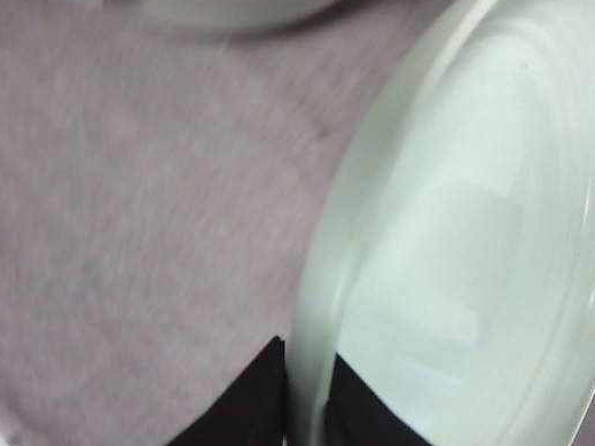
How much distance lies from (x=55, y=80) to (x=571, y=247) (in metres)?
0.27

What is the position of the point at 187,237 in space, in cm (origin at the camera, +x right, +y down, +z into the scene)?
(-6.3, 0.9, 29.8)

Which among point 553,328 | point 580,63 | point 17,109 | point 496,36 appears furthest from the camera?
point 17,109

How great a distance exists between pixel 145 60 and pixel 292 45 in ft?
0.28

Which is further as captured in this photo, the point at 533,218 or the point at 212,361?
the point at 212,361

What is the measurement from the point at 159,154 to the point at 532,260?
20.0 cm

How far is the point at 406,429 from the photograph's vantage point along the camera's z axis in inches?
3.26

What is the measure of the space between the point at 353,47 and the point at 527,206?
171 mm

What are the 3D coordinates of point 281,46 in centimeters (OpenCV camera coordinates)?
(-0.9, -10.4, 30.7)

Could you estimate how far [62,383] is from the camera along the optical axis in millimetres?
289

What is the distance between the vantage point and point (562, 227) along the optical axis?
0.20 metres

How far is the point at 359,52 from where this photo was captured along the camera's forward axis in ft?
1.04

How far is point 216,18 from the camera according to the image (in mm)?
250

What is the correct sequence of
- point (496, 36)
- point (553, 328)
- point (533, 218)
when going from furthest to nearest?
point (553, 328), point (533, 218), point (496, 36)

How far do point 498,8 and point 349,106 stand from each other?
19.6 centimetres

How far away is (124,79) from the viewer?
11.44 inches

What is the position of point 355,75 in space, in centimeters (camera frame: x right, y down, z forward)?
(3.6, -9.0, 31.7)

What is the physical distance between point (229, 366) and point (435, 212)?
19.9 cm

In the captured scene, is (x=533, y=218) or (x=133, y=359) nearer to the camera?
(x=533, y=218)

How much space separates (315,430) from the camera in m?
0.09

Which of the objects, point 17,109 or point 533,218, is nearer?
point 533,218

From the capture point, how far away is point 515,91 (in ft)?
0.49

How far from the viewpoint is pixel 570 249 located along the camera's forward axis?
207 mm
